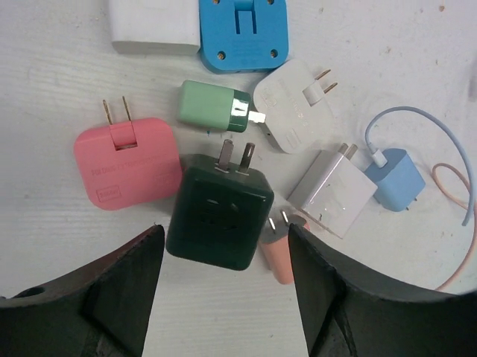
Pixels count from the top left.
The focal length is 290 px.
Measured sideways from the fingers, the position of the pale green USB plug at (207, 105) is 1.4 cm to the left.
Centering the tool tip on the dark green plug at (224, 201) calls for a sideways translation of 0.2 cm to the left.
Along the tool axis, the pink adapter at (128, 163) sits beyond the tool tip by 5.9 cm.
